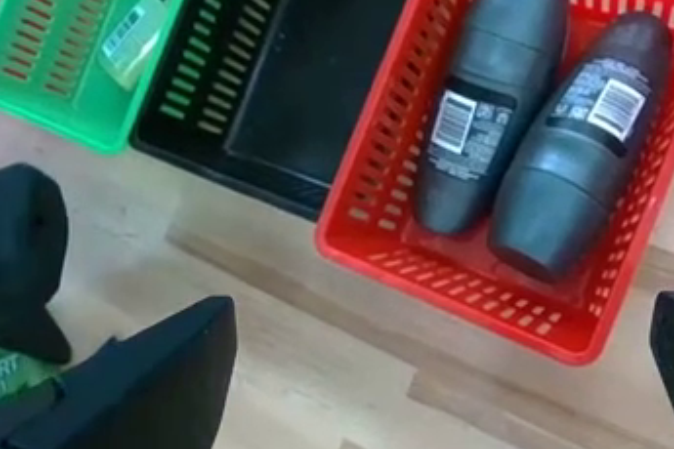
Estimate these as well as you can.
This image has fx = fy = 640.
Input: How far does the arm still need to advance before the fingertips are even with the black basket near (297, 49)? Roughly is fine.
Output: about 24 cm
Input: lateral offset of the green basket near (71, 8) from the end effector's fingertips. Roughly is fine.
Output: 20 cm to the left
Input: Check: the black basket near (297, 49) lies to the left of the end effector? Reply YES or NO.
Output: YES
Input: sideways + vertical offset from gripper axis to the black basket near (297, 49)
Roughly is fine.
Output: 6 cm to the left, then 2 cm up
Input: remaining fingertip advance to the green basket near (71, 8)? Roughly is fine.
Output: about 28 cm
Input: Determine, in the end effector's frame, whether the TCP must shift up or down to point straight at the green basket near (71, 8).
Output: up
